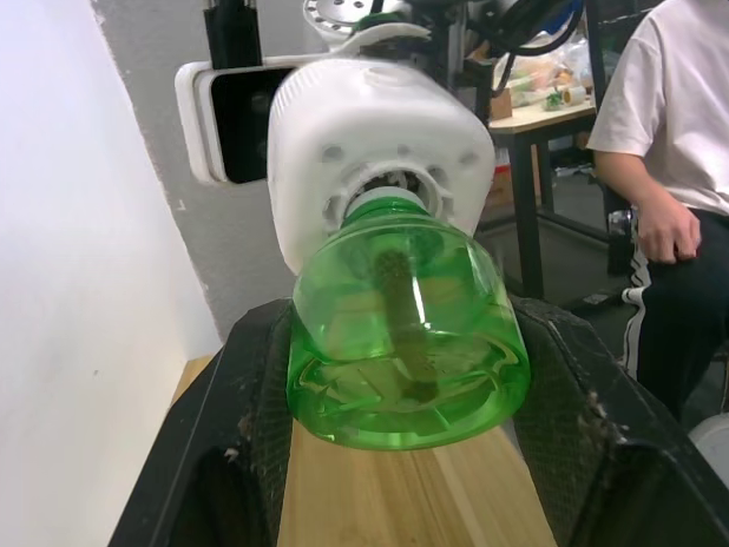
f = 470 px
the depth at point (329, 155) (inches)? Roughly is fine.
4in
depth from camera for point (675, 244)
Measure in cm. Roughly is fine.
91cm
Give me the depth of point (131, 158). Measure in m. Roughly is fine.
0.53m
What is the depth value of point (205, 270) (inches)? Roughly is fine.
25in
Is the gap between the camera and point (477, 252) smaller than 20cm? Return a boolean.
True
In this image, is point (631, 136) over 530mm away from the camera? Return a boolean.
True
